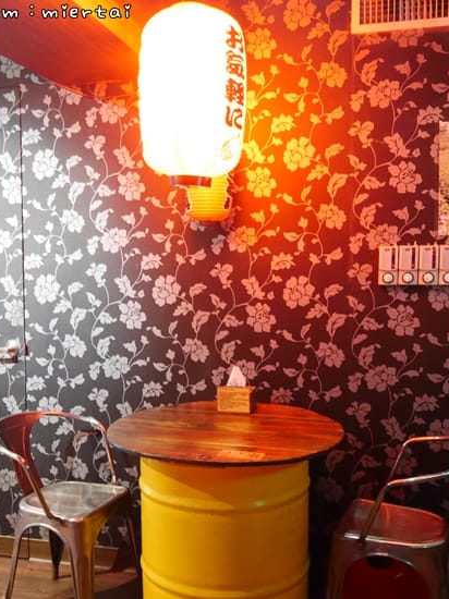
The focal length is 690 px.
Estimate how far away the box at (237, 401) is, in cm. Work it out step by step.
Edges: (216, 400), (253, 400)
True size ≈ 14.0 cm
Size in the image = 253 - 216 = 37 px
Depth = focal length · true size / size in the image = 690 · 14.0 / 37 = 261.1 cm
